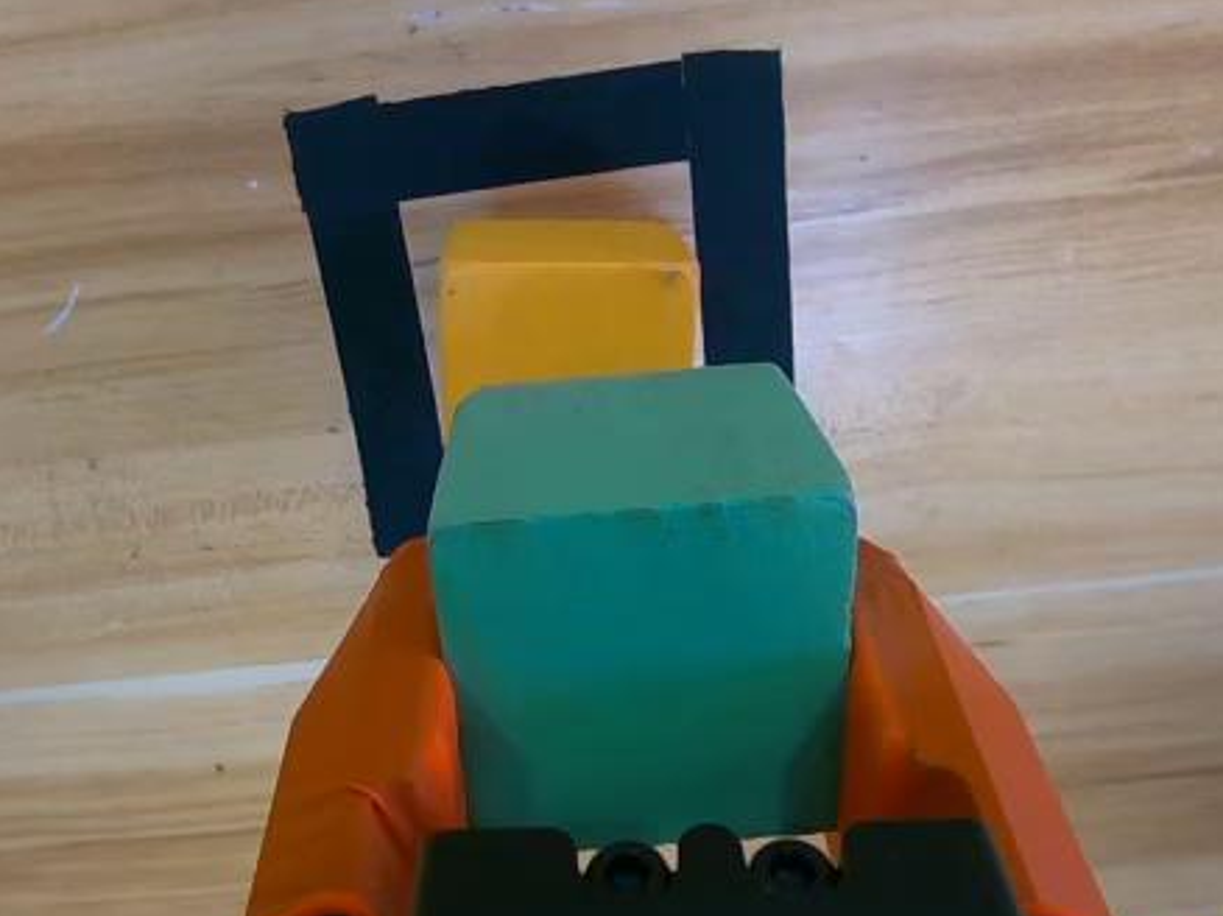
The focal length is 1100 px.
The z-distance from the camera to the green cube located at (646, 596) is 10.9 cm.
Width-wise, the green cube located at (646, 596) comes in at 4.2 cm.
